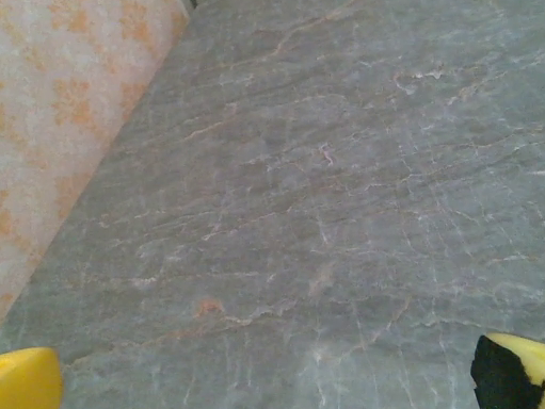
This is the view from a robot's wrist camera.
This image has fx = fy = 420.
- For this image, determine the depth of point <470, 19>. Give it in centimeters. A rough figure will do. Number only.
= 36
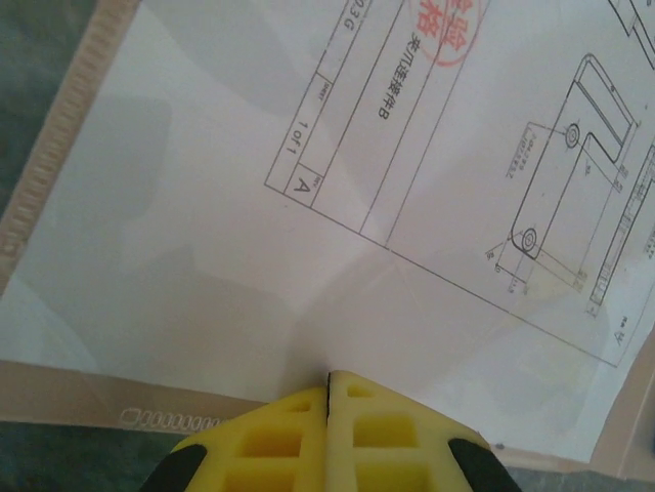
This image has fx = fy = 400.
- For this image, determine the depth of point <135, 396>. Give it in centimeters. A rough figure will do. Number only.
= 8
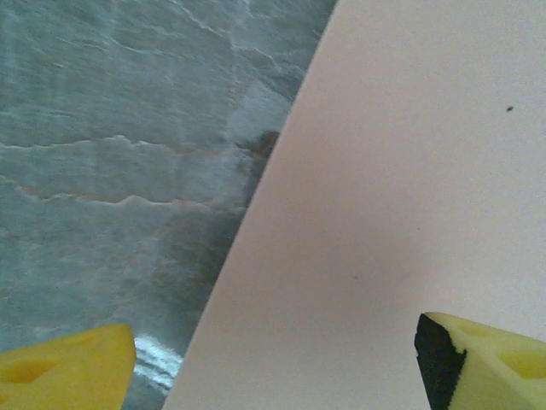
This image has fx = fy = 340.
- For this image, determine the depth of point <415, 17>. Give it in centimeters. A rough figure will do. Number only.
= 11
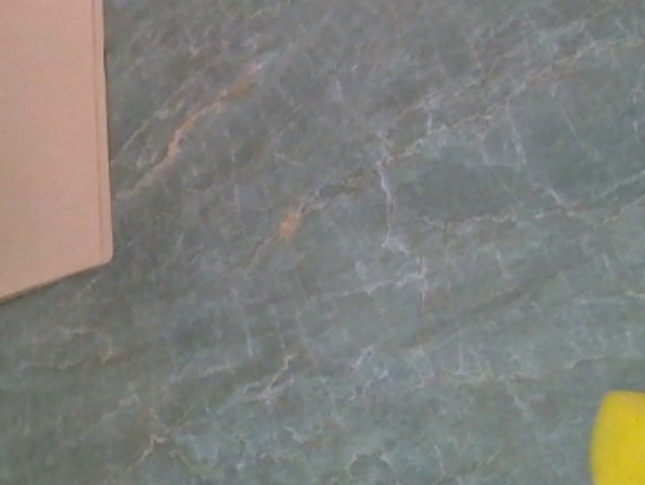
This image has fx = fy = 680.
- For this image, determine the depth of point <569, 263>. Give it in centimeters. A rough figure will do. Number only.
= 29
